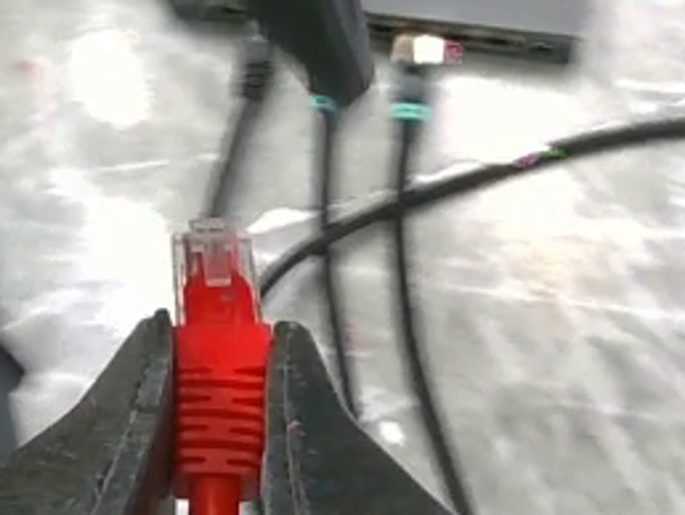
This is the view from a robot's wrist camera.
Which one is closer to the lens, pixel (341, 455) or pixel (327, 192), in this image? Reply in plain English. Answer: When pixel (341, 455) and pixel (327, 192) are compared by distance to the camera, the closer is pixel (341, 455).
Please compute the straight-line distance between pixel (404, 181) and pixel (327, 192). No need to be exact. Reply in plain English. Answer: Between pixel (404, 181) and pixel (327, 192), the distance is 3 centimetres.
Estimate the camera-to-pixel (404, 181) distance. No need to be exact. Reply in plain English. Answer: Pixel (404, 181) appears at a camera distance of 38 centimetres.
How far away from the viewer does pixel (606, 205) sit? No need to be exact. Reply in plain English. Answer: Measured from the camera, pixel (606, 205) is 38 centimetres away.
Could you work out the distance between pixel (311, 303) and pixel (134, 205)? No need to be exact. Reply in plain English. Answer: The vector from pixel (311, 303) to pixel (134, 205) has a length of 8 centimetres.
